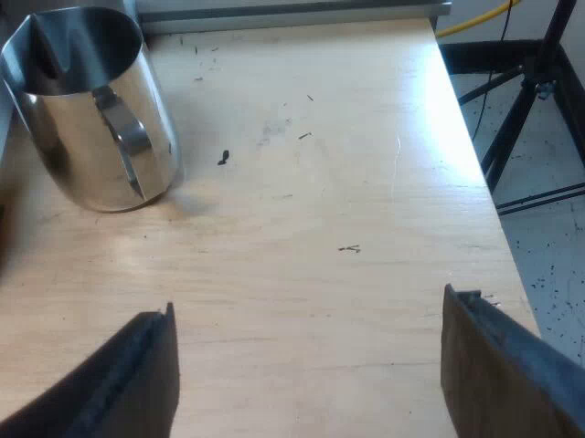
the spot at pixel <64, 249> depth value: 327 millimeters
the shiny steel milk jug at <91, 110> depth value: 271 millimeters
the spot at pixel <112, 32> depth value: 309 millimeters
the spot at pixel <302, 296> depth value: 303 millimeters
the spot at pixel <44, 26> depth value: 304 millimeters
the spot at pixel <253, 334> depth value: 290 millimeters
